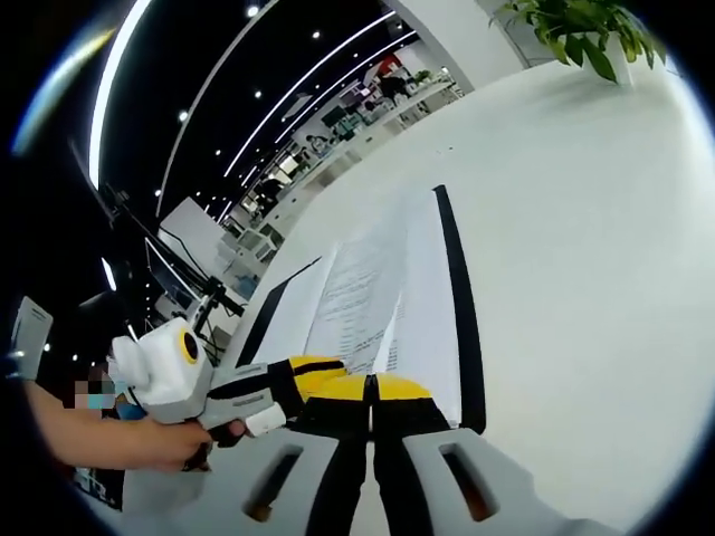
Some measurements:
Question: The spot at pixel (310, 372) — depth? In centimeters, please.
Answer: Depth: 18.2 centimeters.

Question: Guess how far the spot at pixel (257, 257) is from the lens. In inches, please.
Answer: Depth: 127.3 inches.

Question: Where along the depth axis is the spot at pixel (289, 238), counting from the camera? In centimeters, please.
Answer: It's about 87.4 centimeters away.

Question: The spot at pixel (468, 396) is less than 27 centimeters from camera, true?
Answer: Yes.

